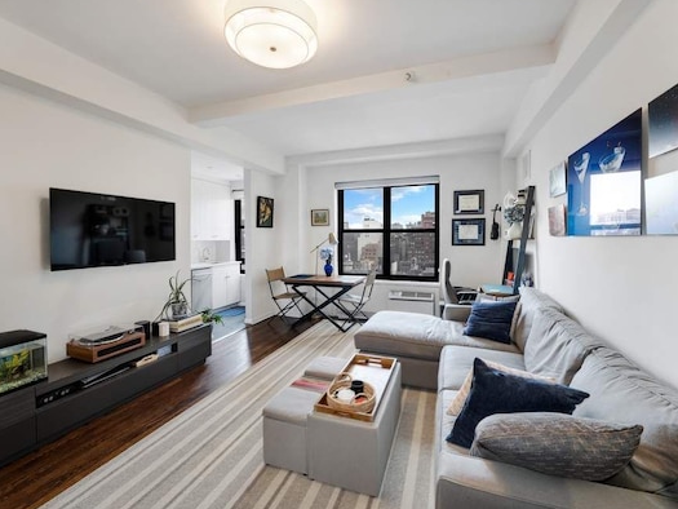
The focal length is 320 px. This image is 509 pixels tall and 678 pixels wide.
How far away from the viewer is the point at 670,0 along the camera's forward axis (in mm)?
1225

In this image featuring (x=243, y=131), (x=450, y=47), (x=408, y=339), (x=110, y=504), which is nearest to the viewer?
(x=110, y=504)

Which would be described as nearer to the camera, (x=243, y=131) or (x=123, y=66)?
(x=123, y=66)

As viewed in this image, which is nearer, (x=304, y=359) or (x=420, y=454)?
(x=420, y=454)

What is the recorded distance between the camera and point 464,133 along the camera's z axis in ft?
13.5

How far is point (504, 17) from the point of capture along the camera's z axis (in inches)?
76.6

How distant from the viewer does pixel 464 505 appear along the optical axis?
939 mm

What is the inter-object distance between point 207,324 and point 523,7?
11.7ft

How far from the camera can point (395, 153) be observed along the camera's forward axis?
4.61 metres

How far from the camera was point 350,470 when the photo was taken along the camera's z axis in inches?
62.8

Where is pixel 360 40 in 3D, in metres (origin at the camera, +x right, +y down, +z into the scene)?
(0.15, -1.45, 2.20)

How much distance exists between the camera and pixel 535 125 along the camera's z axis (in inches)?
113

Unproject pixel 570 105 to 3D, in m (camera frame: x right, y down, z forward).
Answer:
(1.64, -1.06, 2.24)

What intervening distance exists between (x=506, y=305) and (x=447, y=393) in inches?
48.7

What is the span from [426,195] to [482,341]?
2.98 meters

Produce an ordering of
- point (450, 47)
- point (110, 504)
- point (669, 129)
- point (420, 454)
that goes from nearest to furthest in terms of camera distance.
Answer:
point (669, 129)
point (110, 504)
point (420, 454)
point (450, 47)

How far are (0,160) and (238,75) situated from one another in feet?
5.74

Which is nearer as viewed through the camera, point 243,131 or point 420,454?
point 420,454

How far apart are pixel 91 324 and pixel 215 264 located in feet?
10.1

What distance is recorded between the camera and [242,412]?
94.0 inches

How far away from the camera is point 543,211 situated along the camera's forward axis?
2.89m

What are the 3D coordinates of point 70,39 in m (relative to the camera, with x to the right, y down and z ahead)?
(-1.82, -1.46, 2.27)

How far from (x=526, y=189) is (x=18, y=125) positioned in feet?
14.5
